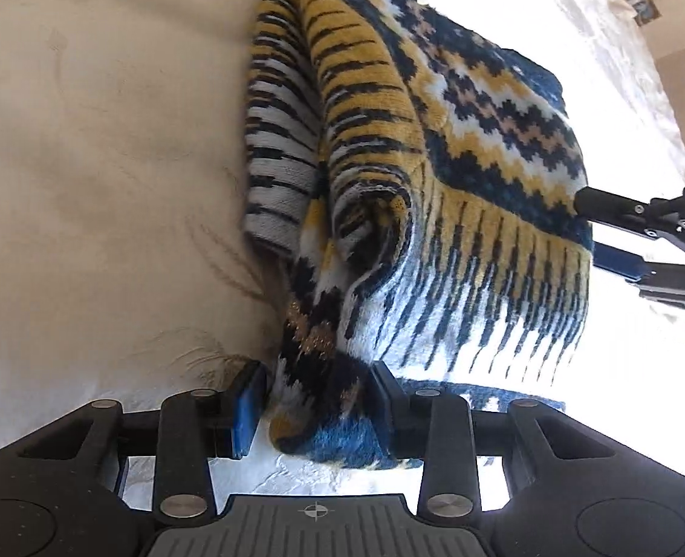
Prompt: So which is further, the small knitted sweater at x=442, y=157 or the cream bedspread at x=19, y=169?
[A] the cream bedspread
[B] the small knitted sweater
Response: B

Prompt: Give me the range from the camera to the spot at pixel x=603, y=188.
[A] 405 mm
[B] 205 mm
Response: A

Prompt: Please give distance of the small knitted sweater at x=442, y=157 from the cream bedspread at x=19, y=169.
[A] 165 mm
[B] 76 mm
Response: A

